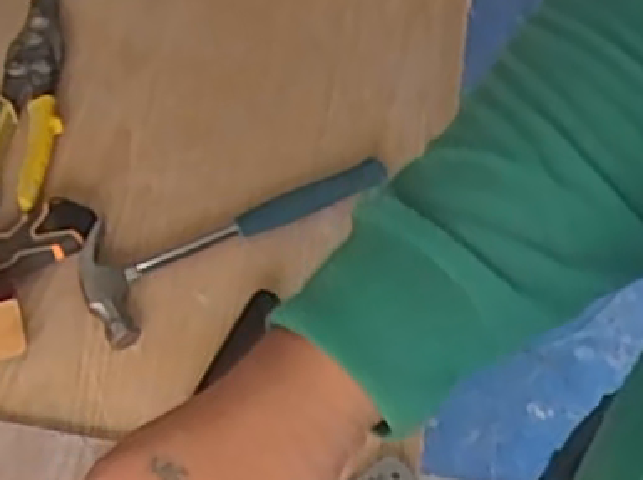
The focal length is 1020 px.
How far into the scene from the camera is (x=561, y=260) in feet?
1.151

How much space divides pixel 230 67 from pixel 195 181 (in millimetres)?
118

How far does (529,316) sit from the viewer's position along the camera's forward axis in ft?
1.164

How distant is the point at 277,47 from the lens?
88.0cm

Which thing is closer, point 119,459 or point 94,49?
point 119,459

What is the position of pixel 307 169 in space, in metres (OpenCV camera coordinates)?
(-0.013, -0.054, 0.822)

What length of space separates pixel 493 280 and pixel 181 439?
0.113 metres

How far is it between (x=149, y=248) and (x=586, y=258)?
0.481 metres

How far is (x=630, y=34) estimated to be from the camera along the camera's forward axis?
35.6 cm

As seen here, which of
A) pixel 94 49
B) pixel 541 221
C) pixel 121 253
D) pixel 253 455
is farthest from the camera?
pixel 94 49

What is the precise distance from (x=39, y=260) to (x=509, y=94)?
0.468 m

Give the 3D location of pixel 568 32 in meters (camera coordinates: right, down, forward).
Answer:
(0.079, -0.066, 0.359)

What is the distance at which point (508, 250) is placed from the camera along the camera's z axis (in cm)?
34.3

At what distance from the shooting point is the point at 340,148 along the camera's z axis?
0.835 meters

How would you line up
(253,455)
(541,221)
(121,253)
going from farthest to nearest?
(121,253)
(541,221)
(253,455)

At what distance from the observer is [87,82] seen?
33.37 inches

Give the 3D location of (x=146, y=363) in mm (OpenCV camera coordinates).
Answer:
(-124, 88, 713)

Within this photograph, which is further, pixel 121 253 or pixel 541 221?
pixel 121 253

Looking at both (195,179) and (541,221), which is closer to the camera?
(541,221)

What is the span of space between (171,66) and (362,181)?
0.191 meters

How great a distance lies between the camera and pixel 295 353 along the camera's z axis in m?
0.335

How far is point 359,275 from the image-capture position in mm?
339

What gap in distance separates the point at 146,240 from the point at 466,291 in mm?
478
